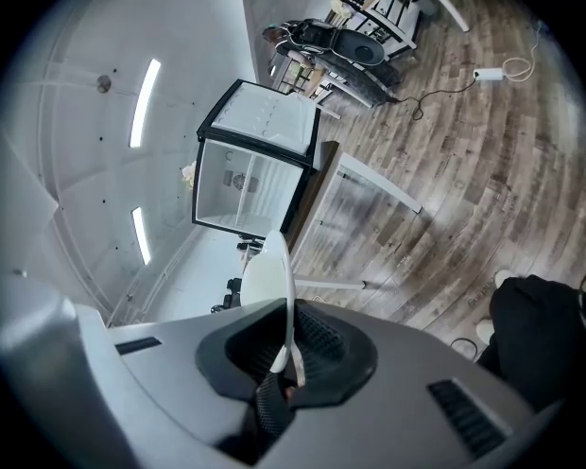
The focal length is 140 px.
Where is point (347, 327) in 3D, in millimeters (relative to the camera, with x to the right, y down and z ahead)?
(29, 50, 66)

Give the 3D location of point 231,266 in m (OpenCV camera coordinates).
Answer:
(-1.978, 1.018, 4.323)

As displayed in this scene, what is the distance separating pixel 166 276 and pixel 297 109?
5049mm

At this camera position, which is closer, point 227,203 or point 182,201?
point 227,203

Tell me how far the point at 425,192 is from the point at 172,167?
564.2cm

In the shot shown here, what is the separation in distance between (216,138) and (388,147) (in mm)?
1411

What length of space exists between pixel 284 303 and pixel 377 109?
2.163 meters

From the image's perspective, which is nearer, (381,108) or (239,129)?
(239,129)

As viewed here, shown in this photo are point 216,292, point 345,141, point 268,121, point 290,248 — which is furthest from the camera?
point 216,292

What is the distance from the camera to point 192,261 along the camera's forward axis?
3987mm

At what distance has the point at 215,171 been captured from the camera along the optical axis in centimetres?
63.8

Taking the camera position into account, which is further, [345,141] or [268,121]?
[345,141]

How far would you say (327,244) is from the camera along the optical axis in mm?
1721

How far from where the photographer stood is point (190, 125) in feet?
10.206

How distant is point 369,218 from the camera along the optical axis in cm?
118.7

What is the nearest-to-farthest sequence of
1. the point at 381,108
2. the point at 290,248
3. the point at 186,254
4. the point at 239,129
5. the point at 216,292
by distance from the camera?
the point at 239,129 → the point at 290,248 → the point at 381,108 → the point at 216,292 → the point at 186,254

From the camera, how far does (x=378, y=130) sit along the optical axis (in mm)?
1197

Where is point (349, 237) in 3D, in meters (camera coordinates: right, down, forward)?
(0.568, 0.035, 1.387)

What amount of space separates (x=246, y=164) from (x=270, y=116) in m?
0.289

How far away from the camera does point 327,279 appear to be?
0.953 metres

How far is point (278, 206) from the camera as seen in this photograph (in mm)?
872

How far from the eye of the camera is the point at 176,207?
411.6 cm

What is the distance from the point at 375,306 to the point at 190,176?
141.3 centimetres
